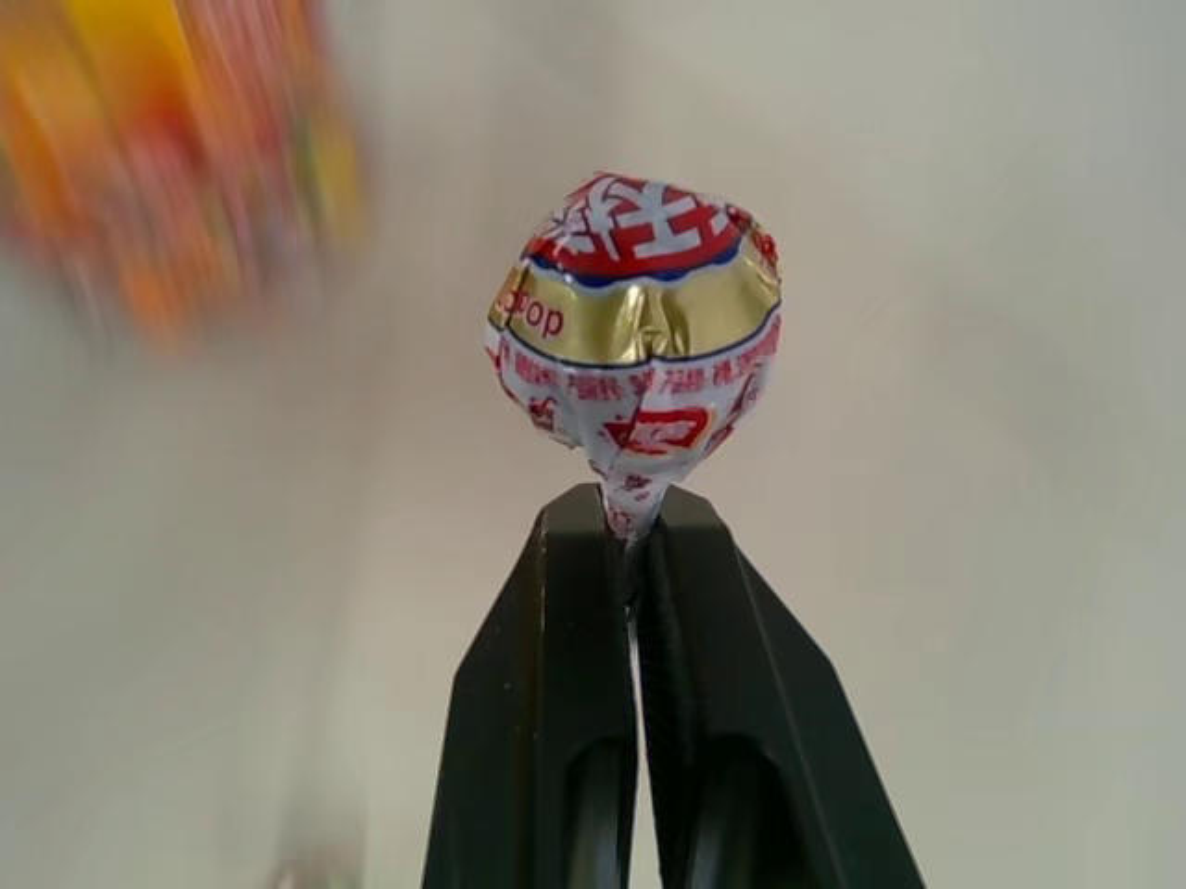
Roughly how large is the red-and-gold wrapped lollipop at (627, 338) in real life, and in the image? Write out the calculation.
Real size ≈ 3.3 cm
Edge pixels: (544, 429), (746, 210)
Apparent size = √((746 − 544)² + (429 − 210)²) = 298 px
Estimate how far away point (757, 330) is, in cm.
7.5
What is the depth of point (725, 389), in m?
0.074
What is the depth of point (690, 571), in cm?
7.4
